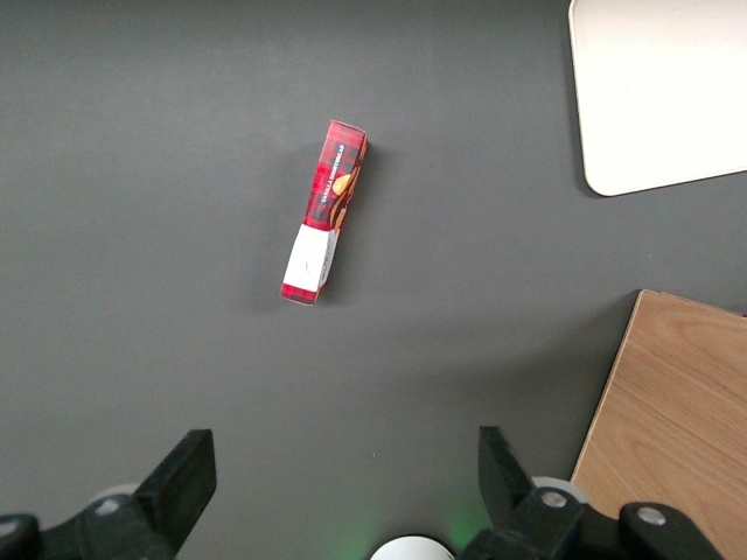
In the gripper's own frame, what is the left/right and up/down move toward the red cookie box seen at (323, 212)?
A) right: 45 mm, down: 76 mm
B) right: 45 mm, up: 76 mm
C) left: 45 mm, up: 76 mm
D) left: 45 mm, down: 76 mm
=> C)
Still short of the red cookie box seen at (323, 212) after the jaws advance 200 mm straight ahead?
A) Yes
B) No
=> A)
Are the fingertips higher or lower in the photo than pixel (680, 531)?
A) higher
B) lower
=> A)
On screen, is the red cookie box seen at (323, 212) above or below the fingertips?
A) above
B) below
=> A)
